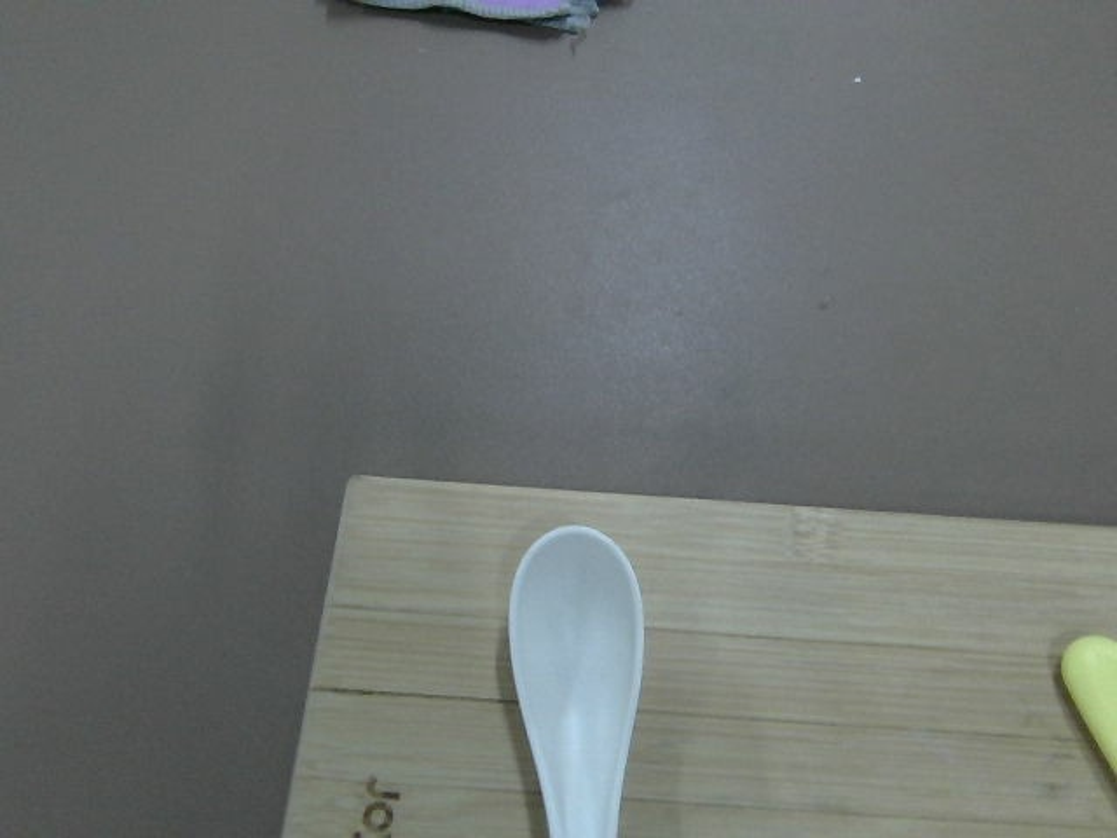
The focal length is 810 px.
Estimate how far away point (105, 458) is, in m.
0.262
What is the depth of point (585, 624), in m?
0.219
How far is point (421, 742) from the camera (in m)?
0.216
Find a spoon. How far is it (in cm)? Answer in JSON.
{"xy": [576, 611], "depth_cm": 22.0}
